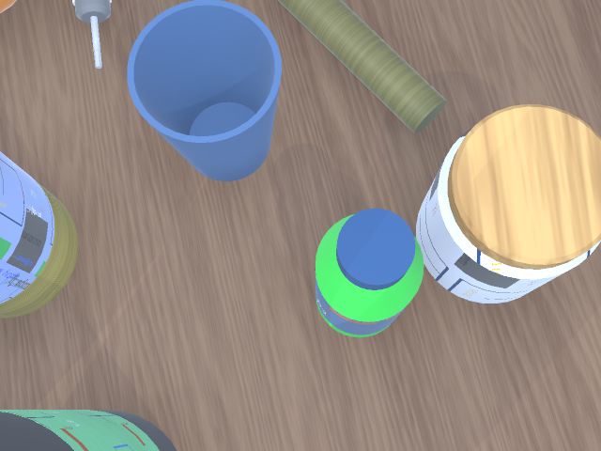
Is the bottle at x=367, y=272 more remote from the camera than pixel x=132, y=181? Write 1 for yes and 0 for no.
=> 0
How far would I have to move to get from the bottle at x=367, y=272 to the jar at x=513, y=204 in a straight line? No need to be exact. Reply in plain English.
=> Looks like 73 mm.
Which is further off, the jar at x=513, y=204 or the cup at x=208, y=85? Reply in plain English.
=> Probably the cup.
From the camera, how far is pixel x=415, y=41? No need to be exact. Reply in plain English.
=> 450 mm, roughly.
Depth check: which is nearer the camera, pixel x=250, y=120 or pixel x=280, y=36? Reply in plain English.
=> Pixel x=250, y=120 is nearer.
Is pixel x=377, y=91 more than 300 mm from where the picture was taken? Write 1 for yes and 0 for no.
=> 1
I'd like the distance from the camera to pixel x=313, y=69. No need to be exact. Reply in plain English.
=> Roughly 447 mm from the viewpoint.
